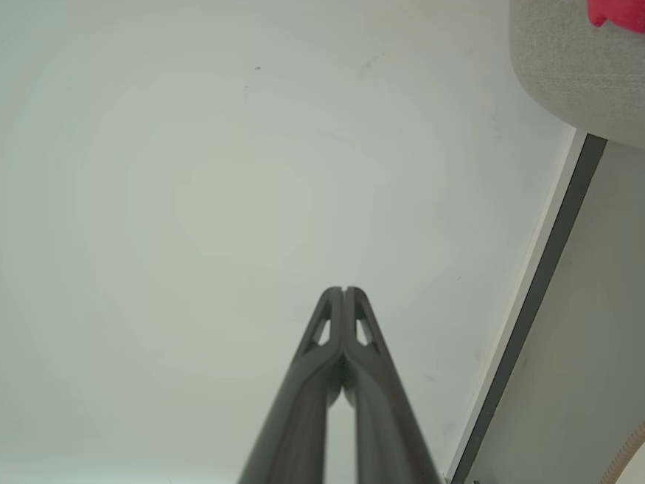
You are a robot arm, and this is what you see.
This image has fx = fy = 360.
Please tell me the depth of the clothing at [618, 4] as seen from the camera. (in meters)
0.175 m.
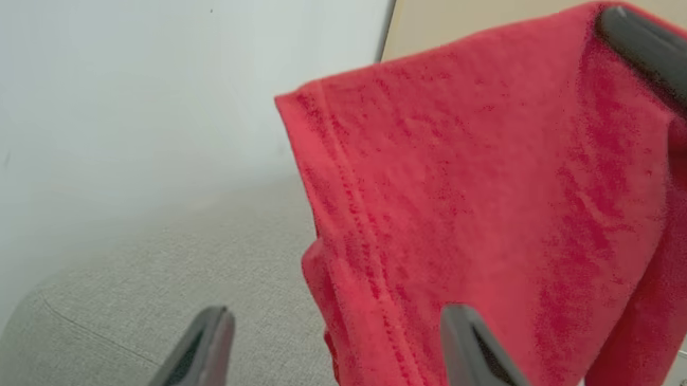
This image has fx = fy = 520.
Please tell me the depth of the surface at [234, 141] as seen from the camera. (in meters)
1.073 m.
